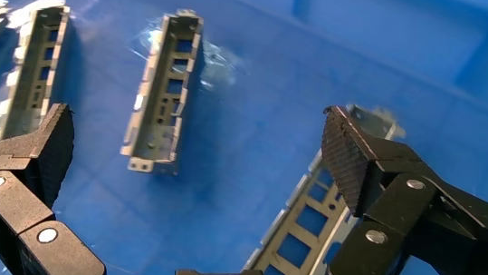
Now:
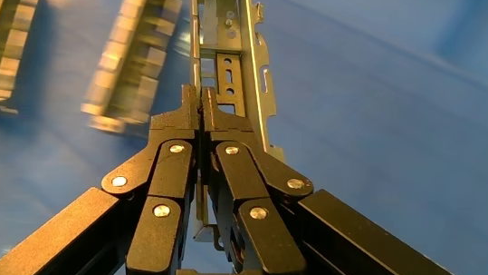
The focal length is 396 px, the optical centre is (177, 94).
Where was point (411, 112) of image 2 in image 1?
[431, 143]
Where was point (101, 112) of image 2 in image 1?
[131, 152]
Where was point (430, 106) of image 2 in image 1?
[450, 137]
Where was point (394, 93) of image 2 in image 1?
[413, 125]
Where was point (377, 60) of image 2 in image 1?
[395, 90]
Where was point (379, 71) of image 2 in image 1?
[398, 101]
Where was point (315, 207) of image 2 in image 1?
on the gripper
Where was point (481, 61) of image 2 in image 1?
out of view
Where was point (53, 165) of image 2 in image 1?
[86, 202]
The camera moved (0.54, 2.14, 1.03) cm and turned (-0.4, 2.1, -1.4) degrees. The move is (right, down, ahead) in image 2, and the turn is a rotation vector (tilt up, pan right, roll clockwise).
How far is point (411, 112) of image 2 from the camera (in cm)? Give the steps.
Match in image 1: (431, 143)
Lens distortion: small
Corrected for the turn = (431, 143) rotated by (0.4, -2.1, 1.4) degrees = (410, 145)
Disparity in y = 145 − 112 = 33 px
Pixels from centre = 145 − 94 = 51 px
Depth = (focal length × move down − pixels from centre × move ahead) / disparity = (396 × 2.14 − 51 × 1.03) / 33 = (847.44 − 52.53) / 33 = 794.91 / 33 = 24.1 cm
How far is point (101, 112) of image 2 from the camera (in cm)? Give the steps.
Match in image 1: (131, 152)
Lens distortion: small
Corrected for the turn = (131, 152) rotated by (0.4, -2.1, 1.4) degrees = (115, 148)
Disparity in y = 148 − 112 = 36 px
Pixels from centre = 148 − 94 = 54 px
Depth = (focal length × move down − pixels from centre × move ahead) / disparity = (396 × 2.14 − 54 × 1.03) / 36 = (847.44 − 55.62) / 36 = 791.82 / 36 = 22.0 cm
